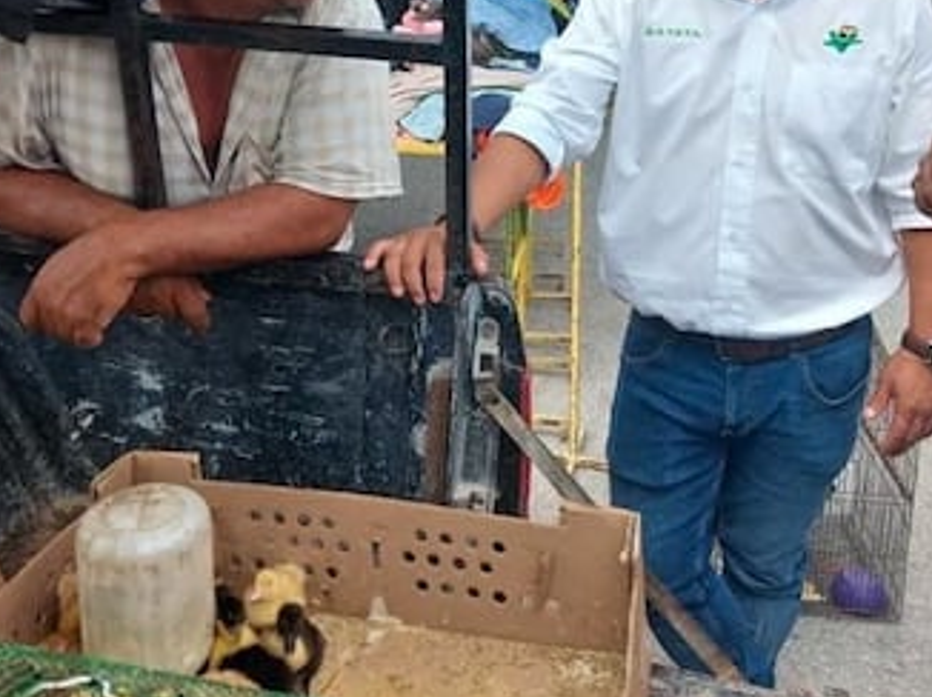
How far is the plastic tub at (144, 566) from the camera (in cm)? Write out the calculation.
Opposite edges: (154, 482), (154, 670)
Real size ≈ 18.5 cm
Size in the image = 670 − 482 = 188 px
Focal length ≈ 1260 px
Depth = focal length × real size ÷ size in the image = 1260 × 18.5 ÷ 188 = 124.0 cm
